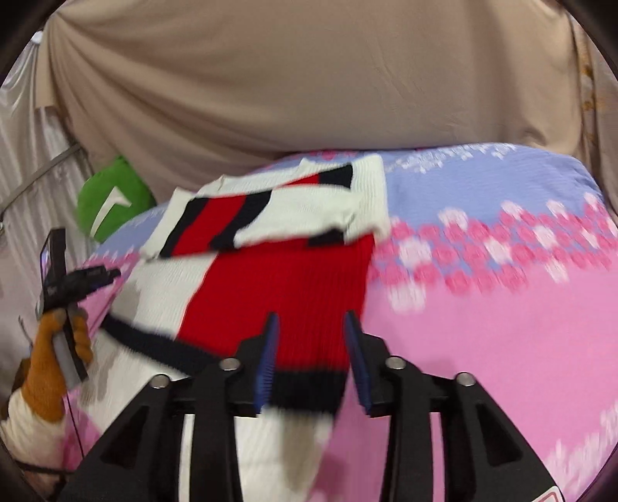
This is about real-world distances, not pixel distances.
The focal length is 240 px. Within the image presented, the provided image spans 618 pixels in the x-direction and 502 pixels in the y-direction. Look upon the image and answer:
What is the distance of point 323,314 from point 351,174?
0.227 meters

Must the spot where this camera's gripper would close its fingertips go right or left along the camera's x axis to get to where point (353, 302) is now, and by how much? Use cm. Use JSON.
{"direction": "right", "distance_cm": 3.7}

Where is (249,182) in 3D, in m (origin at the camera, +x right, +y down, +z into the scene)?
(-0.112, -0.140, 0.420)

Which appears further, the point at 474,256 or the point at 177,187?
the point at 177,187

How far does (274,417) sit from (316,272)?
146 mm

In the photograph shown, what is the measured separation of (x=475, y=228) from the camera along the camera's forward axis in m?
0.232

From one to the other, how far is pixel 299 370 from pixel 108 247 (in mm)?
665

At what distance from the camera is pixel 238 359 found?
81 millimetres

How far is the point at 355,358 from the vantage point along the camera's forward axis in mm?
90

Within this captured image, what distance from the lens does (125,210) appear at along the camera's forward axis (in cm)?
61.9

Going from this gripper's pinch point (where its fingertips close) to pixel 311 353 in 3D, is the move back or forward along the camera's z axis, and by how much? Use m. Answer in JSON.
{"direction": "forward", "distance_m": 0.056}

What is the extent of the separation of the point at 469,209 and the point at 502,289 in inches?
4.66

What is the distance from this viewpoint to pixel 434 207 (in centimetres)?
26.9

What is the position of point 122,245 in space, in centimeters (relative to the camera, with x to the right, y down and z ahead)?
(-47.2, -3.2, 46.7)

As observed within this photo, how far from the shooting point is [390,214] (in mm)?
284

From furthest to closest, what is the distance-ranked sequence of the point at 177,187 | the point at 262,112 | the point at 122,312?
the point at 177,187 → the point at 262,112 → the point at 122,312

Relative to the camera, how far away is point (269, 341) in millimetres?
95

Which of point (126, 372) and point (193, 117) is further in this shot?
point (193, 117)

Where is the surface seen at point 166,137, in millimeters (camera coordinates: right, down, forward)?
(-352, -296, 453)

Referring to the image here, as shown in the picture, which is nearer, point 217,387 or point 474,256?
point 217,387

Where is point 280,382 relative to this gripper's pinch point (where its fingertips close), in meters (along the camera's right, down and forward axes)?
(-0.025, 0.063, 0.044)

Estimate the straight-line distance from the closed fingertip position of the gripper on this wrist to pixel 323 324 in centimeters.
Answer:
7.5

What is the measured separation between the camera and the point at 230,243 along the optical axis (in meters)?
0.324

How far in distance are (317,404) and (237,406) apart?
11.1 centimetres

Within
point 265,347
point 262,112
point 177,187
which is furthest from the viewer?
point 177,187

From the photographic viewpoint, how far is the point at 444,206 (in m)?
0.266

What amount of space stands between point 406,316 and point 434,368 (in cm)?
5.5
